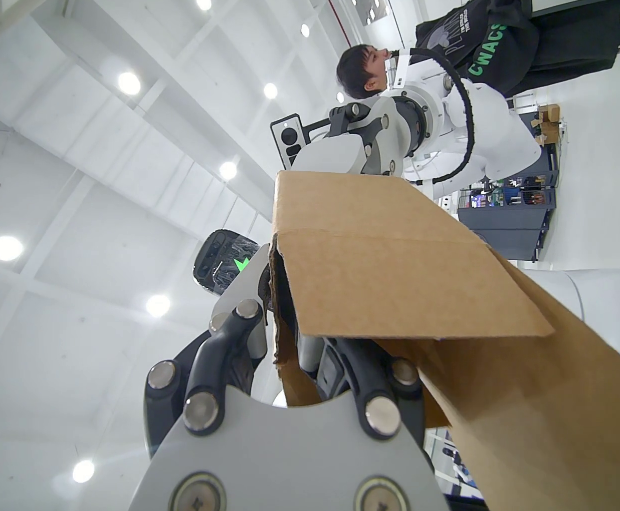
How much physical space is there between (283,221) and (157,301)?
23.888ft

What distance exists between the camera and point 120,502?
185.29 inches

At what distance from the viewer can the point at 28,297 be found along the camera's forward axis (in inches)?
168.01

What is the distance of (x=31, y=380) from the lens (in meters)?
4.074

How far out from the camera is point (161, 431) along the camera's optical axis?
6.0cm

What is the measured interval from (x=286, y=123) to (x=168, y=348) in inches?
303.51

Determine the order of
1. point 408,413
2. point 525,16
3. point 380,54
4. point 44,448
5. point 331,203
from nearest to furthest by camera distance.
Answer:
1. point 408,413
2. point 331,203
3. point 525,16
4. point 380,54
5. point 44,448

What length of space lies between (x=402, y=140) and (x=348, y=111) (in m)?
0.075

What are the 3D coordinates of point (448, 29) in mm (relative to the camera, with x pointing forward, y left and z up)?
(868, -533, 866)

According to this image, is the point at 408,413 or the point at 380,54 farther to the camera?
the point at 380,54

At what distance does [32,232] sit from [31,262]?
602 millimetres

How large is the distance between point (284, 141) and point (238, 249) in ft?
1.094

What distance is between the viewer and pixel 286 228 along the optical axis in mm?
103

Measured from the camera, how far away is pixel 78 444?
173.67 inches

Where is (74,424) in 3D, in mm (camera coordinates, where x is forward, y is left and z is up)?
(4452, 4930, -3574)

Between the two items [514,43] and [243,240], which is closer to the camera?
[243,240]

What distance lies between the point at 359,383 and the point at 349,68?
131.6 cm

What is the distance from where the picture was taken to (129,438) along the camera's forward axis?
5.030 metres

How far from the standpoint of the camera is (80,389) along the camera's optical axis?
471.3cm

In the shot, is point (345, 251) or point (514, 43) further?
point (514, 43)

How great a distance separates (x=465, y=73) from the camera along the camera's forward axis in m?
0.807

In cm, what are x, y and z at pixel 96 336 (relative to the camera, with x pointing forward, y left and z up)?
(515.9, 494.5, -190.0)

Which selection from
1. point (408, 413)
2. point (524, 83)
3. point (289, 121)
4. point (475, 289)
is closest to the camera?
point (408, 413)
